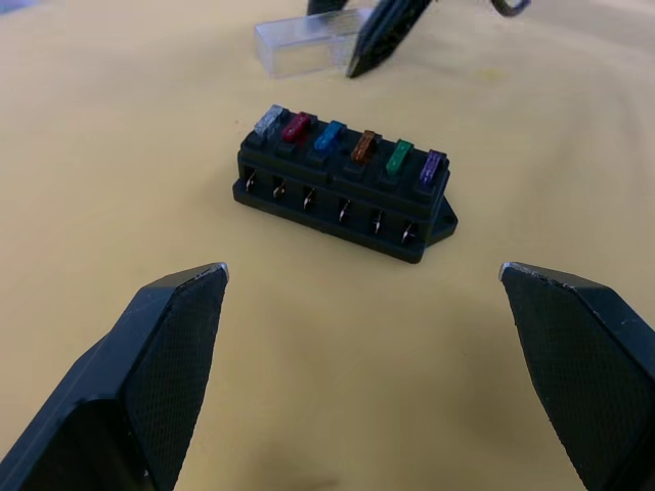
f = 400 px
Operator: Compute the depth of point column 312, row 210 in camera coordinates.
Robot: 18.6 cm.
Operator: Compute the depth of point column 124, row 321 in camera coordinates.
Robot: 6.6 cm.
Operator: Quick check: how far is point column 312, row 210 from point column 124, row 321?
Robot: 12.5 cm.
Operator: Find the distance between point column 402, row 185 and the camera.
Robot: 16.8 cm.
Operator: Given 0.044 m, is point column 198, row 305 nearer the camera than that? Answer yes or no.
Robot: No.
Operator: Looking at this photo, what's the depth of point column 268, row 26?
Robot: 27.5 cm.
